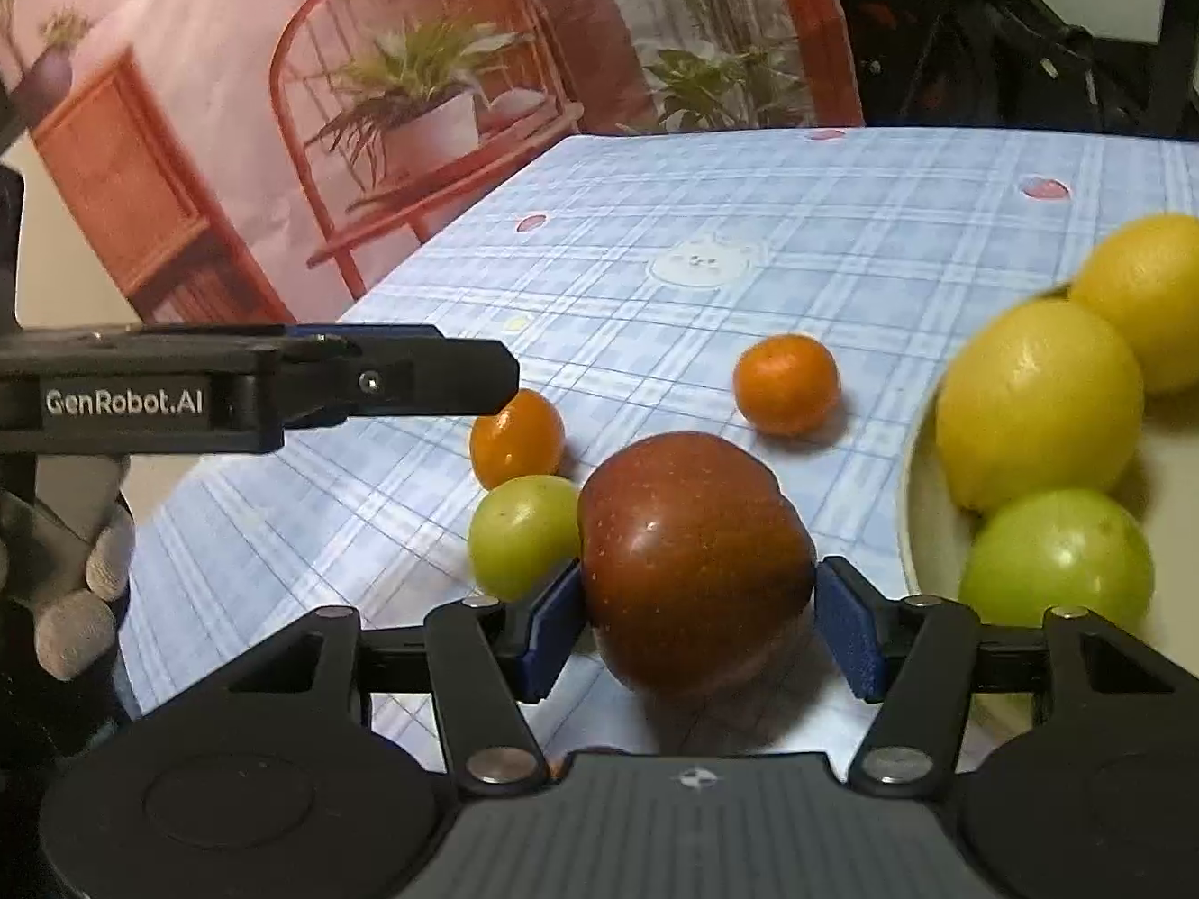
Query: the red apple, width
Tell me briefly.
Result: The estimated width of the red apple is 4.7cm.
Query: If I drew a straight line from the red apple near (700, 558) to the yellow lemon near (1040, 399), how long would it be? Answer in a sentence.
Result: Taking depth into account, the red apple near (700, 558) and the yellow lemon near (1040, 399) are 9.1cm apart.
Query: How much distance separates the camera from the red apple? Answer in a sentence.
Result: The range from the camera to the red apple is 12.7cm.
